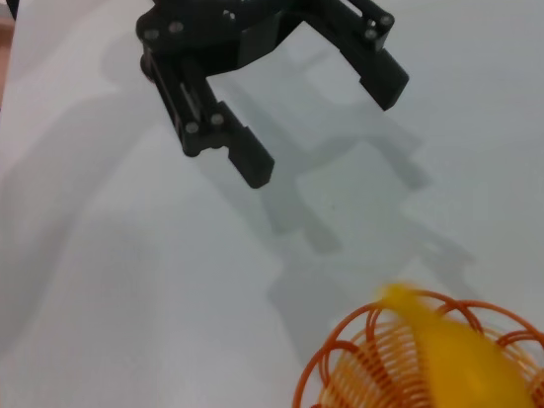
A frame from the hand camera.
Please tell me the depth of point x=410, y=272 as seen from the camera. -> Point x=410, y=272 sits about 314 millimetres away.
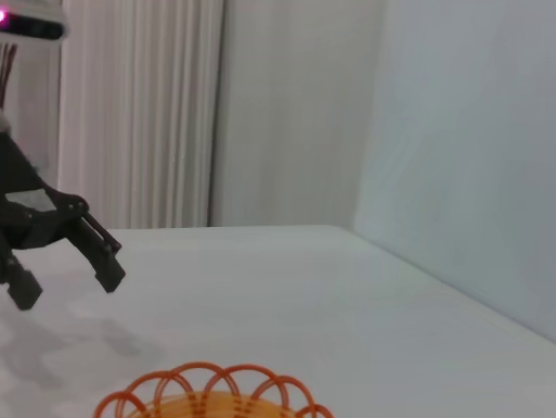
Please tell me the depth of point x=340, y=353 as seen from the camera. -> Point x=340, y=353 sits about 530 millimetres away.
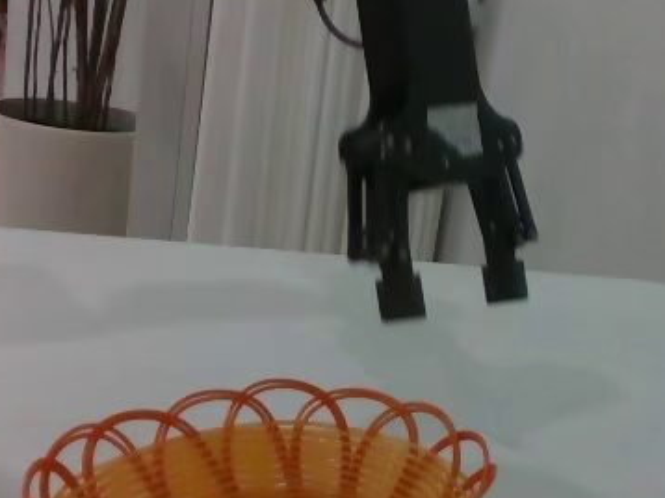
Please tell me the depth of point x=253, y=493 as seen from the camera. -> Point x=253, y=493 sits about 417 millimetres away.
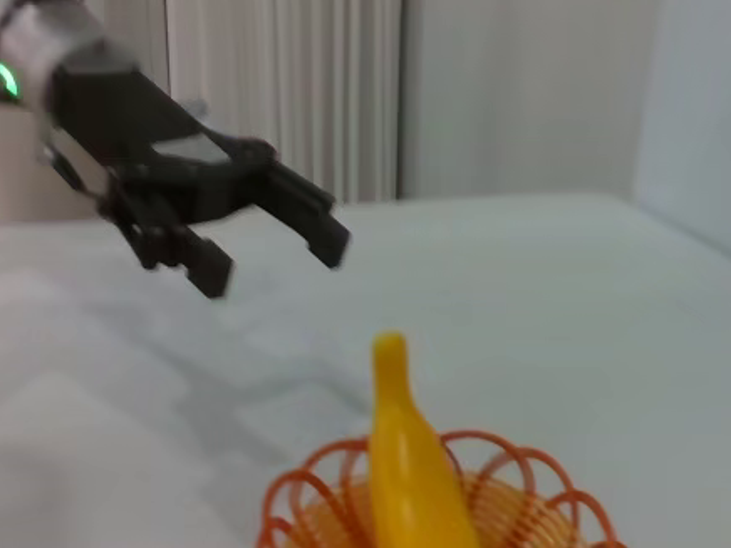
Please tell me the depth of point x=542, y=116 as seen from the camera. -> Point x=542, y=116 sits about 1086 millimetres away.
